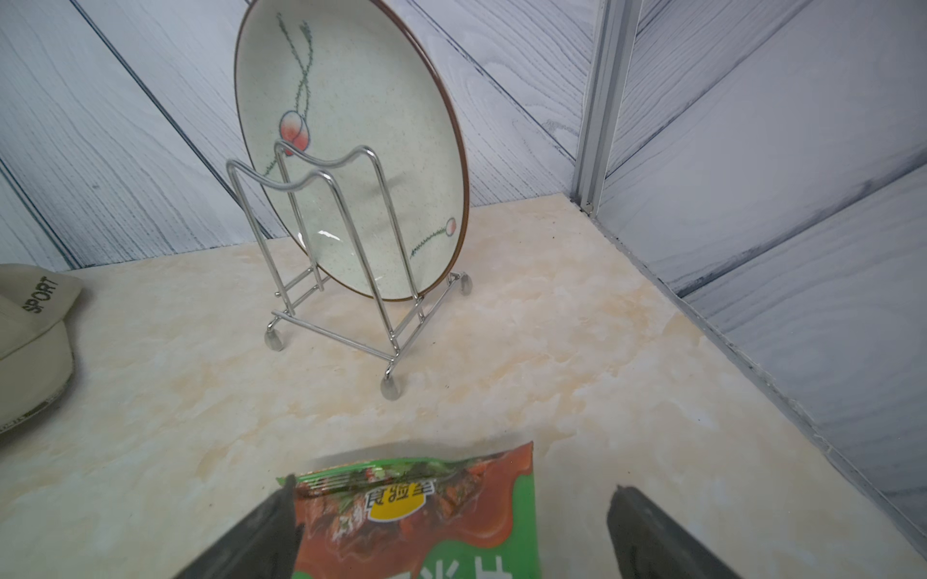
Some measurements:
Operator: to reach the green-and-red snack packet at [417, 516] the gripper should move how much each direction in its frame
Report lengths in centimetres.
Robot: 1.6 cm to the left, 3.7 cm down, 1.8 cm forward
